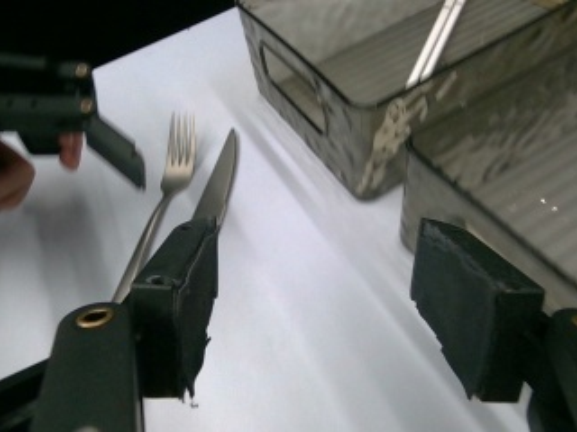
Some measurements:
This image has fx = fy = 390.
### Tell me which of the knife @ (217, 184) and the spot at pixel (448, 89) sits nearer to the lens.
The spot at pixel (448, 89).

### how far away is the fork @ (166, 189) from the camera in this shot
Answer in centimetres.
Approx. 28.0 cm.

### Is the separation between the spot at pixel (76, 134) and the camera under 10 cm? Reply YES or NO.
NO.

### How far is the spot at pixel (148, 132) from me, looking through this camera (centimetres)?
Approx. 32.5 cm.

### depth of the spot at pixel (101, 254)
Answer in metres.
Approx. 0.257 m.

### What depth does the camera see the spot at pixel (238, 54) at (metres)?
Approx. 0.371 m.

